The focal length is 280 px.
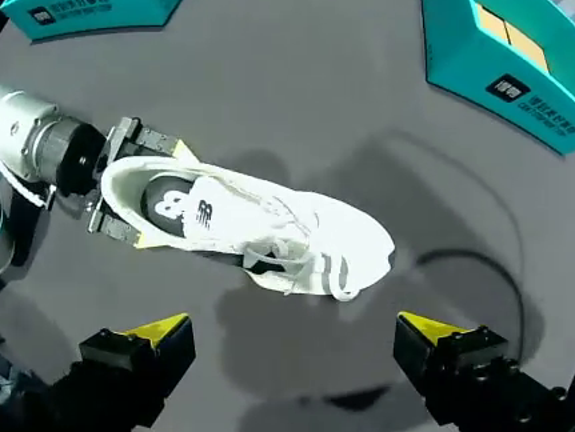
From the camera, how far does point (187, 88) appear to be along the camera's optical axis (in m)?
0.329

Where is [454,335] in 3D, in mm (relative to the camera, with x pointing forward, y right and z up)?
(81, 59, -43)

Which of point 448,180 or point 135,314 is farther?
point 448,180

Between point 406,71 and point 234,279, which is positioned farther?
point 406,71

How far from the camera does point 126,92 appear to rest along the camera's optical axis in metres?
0.324

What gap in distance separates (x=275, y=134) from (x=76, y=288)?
0.339 metres

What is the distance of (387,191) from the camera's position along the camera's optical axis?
0.331 m

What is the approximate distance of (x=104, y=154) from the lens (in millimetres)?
248

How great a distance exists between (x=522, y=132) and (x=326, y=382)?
1.675 ft

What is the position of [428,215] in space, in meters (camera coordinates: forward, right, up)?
(0.332, 0.181, 0.001)

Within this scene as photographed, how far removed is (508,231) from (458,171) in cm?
13.5

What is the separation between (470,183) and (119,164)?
16.52 inches

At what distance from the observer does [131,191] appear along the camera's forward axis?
0.235 metres

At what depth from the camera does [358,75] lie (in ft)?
1.123

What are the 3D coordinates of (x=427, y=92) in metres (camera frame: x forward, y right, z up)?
(0.346, 0.202, 0.180)

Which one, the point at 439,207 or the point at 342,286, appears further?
the point at 439,207

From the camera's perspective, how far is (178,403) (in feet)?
0.969

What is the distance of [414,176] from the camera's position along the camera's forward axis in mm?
335

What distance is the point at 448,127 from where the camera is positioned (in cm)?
34.4

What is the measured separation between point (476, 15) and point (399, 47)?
0.150 meters

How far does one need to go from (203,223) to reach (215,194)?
0.085ft
